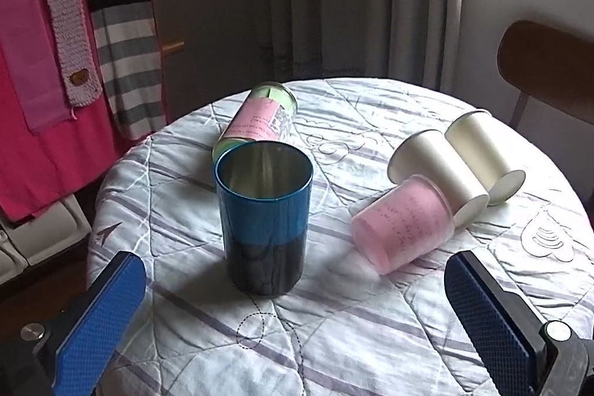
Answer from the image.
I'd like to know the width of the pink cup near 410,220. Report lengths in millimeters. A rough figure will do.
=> 78 mm
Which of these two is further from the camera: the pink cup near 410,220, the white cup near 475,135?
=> the white cup
